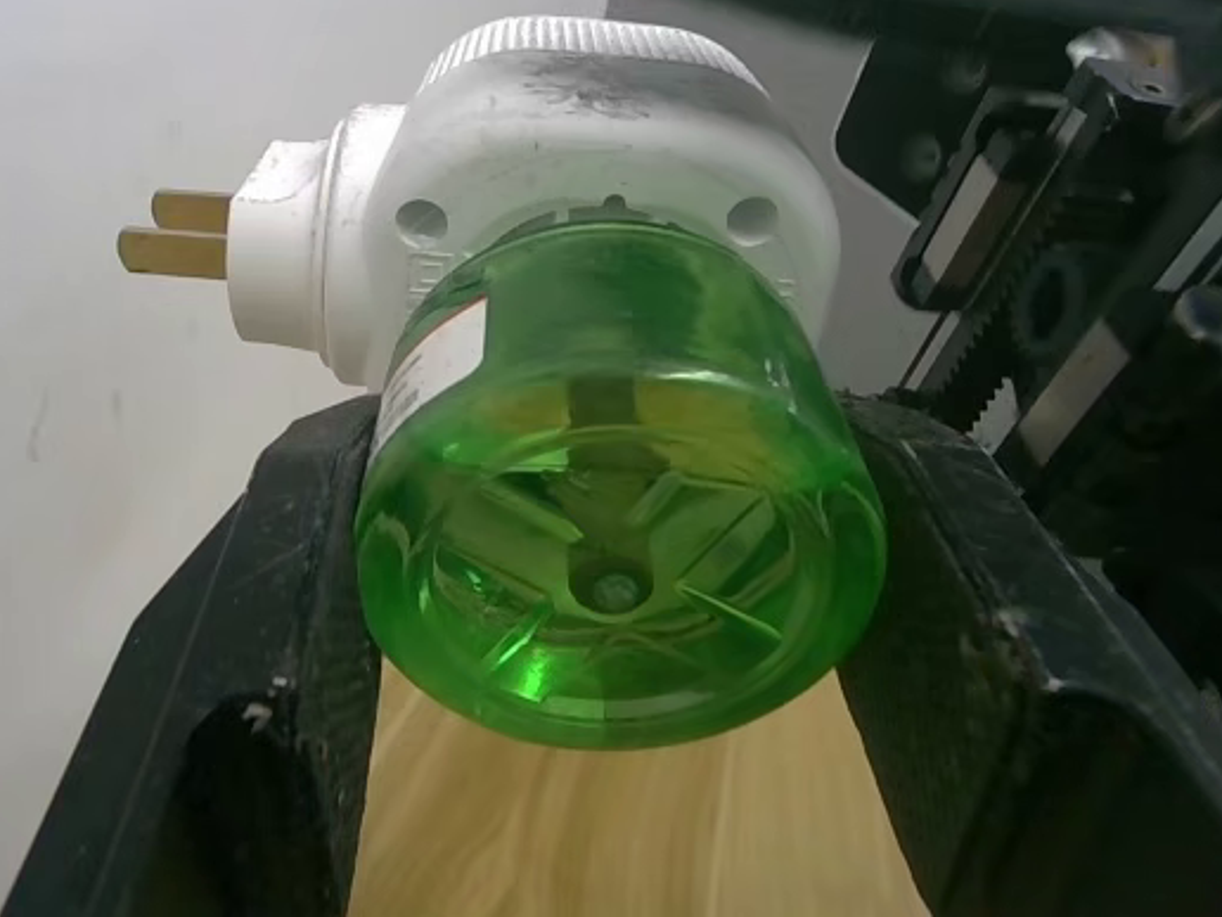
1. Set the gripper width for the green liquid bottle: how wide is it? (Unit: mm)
I'd put it at 36 millimetres.
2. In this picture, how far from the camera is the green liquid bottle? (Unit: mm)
Approximately 72 millimetres.
